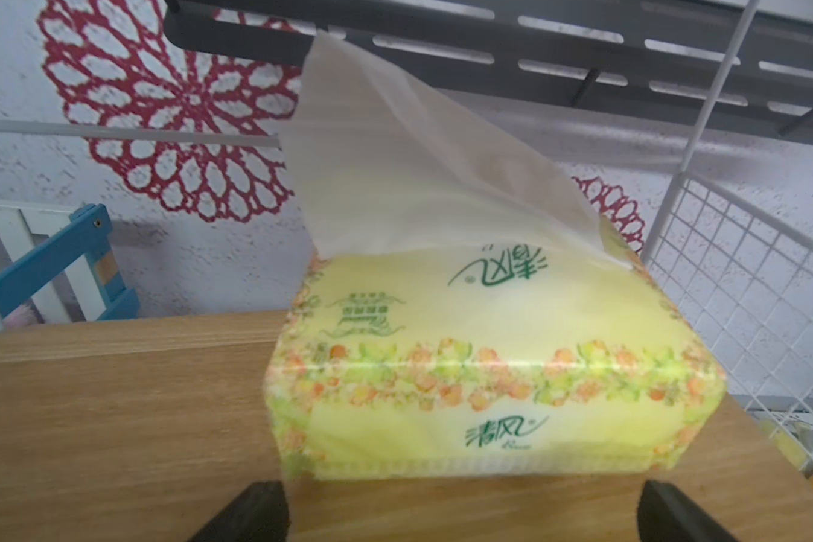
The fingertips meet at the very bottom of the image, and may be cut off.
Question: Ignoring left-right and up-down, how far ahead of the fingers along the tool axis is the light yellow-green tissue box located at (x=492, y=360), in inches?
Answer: 0.9

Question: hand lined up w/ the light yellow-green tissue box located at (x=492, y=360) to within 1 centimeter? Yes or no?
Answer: No

